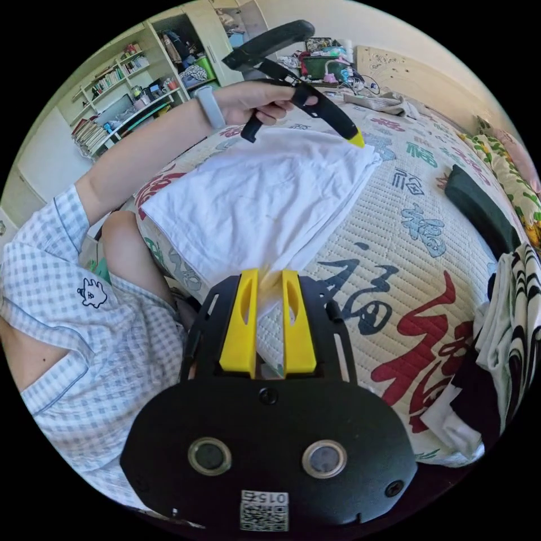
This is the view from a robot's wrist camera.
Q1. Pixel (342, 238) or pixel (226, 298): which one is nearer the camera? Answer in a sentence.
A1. Of pixel (342, 238) and pixel (226, 298), the one in front from the camera's view is pixel (226, 298).

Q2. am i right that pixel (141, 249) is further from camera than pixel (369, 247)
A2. yep

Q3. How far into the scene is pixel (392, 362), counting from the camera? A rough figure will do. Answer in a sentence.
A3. In this image, the depth of pixel (392, 362) is roughly 129 mm.

